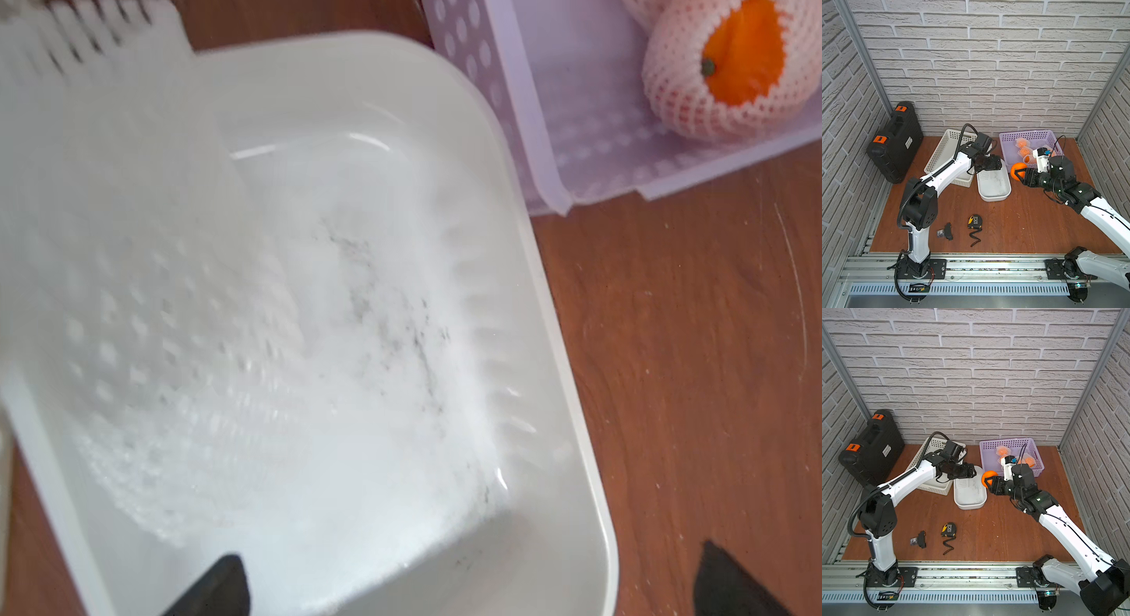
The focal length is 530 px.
1. Does the white tub @ x=581, y=435 appear on the left or right relative to the tool tip?
A. left B. right
B.
2. would 5.4 cm of forward travel leave the gripper short of the white tub @ x=581, y=435
A. Yes B. No
A.
